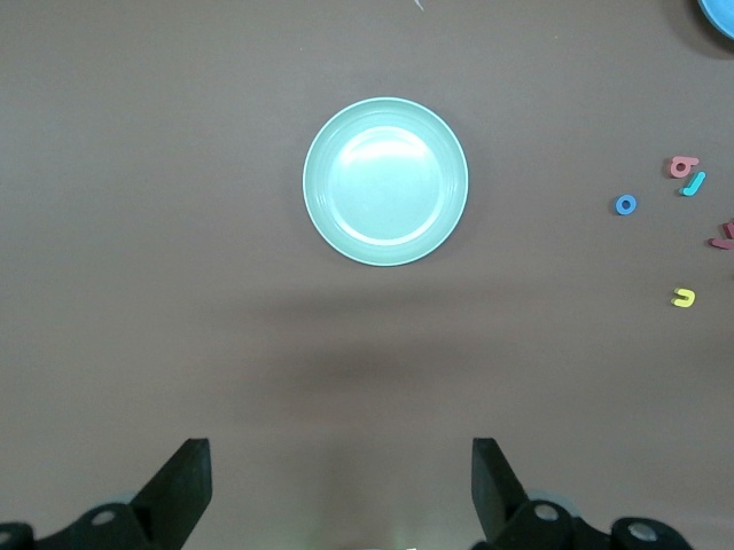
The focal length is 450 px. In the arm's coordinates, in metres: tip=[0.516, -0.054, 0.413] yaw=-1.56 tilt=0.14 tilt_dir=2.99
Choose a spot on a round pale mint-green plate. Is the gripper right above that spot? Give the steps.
Round pale mint-green plate: pixel (385, 174)
Going straight down, the gripper lands at: (369, 257)
Offset right in the image ≈ 0.023 m
Offset up in the image ≈ 0.100 m
Image right, in the arm's axes = (cos(yaw), sin(yaw)) = (cos(-1.56), sin(-1.56)) = (0.011, -1.000)
Image up, in the arm's axes = (-sin(yaw), cos(yaw)) = (1.000, 0.011)
Move = offset right * image right + offset up * image up = 0.023 * (0.011, -1.000) + 0.100 * (1.000, 0.011) = (0.100, -0.022) m
New position = tip + move = (0.516, -0.054) + (0.100, -0.022) = (0.616, -0.076) m
Length of the move = sqrt(0.100^2 + (-0.022)^2) = 0.102 m
Lined up (within 0.02 m)? 0.102 >= 0.02, so no
